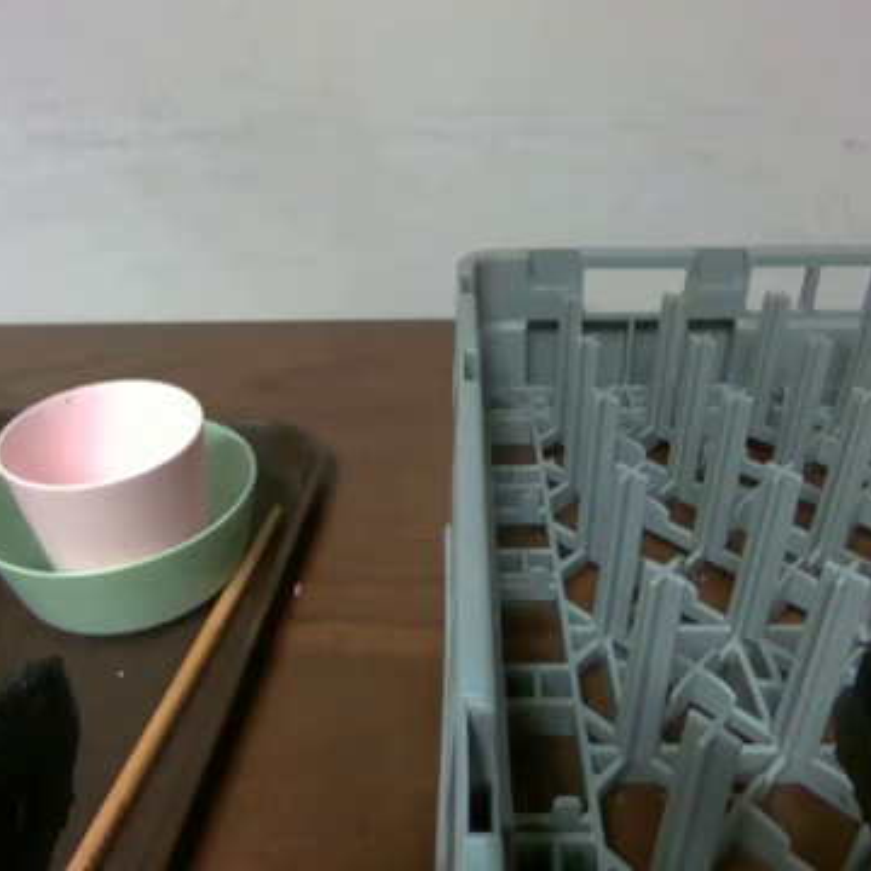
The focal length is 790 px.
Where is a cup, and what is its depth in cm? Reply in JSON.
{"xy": [100, 451], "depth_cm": 32.4}
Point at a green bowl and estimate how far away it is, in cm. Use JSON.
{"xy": [143, 593], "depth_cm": 30.2}
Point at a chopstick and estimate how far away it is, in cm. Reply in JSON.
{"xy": [127, 785], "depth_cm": 25.8}
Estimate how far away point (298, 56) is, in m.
0.525
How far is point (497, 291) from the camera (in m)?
0.452
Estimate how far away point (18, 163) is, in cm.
57.3
